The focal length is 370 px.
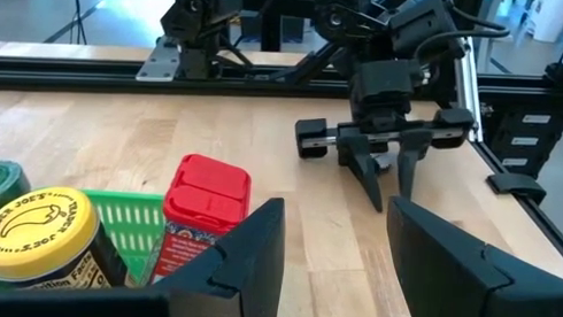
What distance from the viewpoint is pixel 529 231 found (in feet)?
1.12

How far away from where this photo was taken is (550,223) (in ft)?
1.15

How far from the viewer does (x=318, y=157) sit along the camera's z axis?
42.1cm

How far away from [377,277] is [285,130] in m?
0.23

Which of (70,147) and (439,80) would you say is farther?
(439,80)

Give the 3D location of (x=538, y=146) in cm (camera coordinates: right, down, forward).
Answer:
(42.4, -2.0, 58.9)

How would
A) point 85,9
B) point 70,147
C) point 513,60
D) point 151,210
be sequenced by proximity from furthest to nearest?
1. point 85,9
2. point 513,60
3. point 70,147
4. point 151,210

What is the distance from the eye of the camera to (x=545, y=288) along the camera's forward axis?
0.06 m

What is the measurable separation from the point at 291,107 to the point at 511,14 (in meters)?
4.06

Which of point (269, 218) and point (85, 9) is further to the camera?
point (85, 9)

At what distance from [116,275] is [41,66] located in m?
0.46

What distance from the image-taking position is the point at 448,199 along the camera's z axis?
374 mm

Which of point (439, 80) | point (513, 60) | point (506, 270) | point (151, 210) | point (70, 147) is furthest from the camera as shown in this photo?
point (513, 60)

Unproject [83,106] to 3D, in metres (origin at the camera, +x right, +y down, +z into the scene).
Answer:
(-0.257, -0.068, 0.491)

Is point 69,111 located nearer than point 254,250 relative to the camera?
No

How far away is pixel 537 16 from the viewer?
326.7 centimetres

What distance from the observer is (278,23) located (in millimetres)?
1398

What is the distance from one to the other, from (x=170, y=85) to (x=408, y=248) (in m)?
0.48

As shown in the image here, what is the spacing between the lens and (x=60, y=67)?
1.778ft

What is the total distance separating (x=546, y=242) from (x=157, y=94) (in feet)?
1.60

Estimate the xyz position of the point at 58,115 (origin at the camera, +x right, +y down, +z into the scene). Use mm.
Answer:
(-276, -54, 469)

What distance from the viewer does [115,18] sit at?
3.25 meters

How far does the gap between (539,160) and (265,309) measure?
68.7cm
